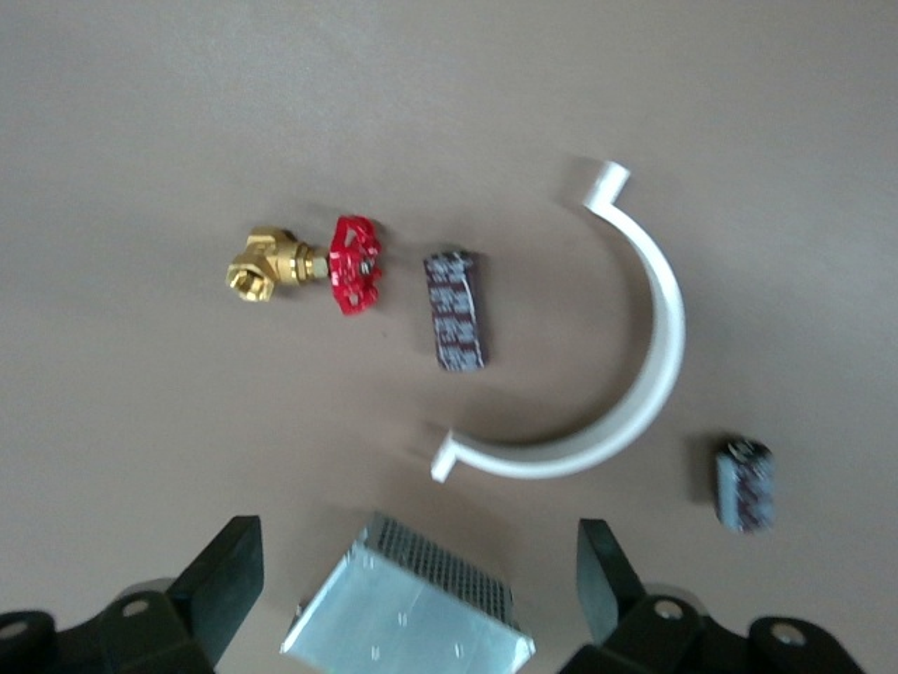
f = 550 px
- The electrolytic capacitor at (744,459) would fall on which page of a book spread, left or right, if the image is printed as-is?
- right
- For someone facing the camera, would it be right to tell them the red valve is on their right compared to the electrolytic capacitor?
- yes
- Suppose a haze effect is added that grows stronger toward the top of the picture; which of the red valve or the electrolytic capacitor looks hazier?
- the red valve
